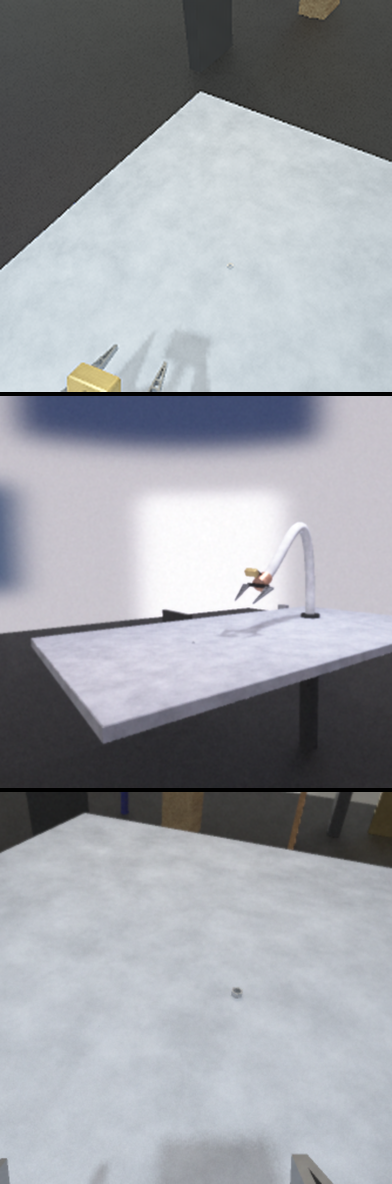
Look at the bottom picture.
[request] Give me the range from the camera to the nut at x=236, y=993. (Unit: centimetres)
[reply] 34.6
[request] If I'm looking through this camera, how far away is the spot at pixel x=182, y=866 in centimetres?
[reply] 57.8
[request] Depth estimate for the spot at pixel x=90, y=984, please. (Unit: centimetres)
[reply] 34.5
